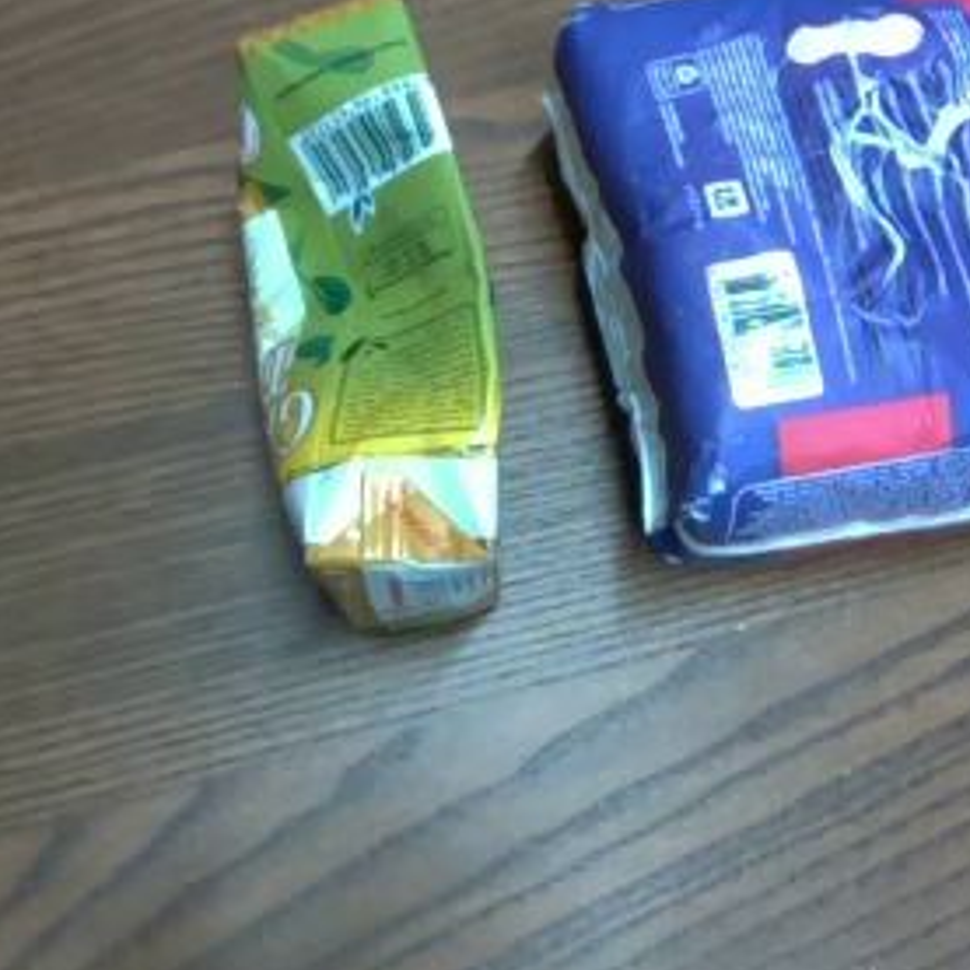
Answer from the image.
<question>In terms of actual size, which is smaller: the yellow-green packet or the barcode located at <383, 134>?
A: the barcode B: the yellow-green packet</question>
<answer>A</answer>
<question>Going from the barcode located at <383, 134> to the yellow-green packet located at <365, 260>, what are the camera-frame left/right, up/down and forward/back distances?
A: 0.4 centimeters left, 2.6 centimeters up and 0.7 centimeters forward B: 0.4 centimeters left, 2.6 centimeters down and 0.7 centimeters forward</question>
<answer>B</answer>
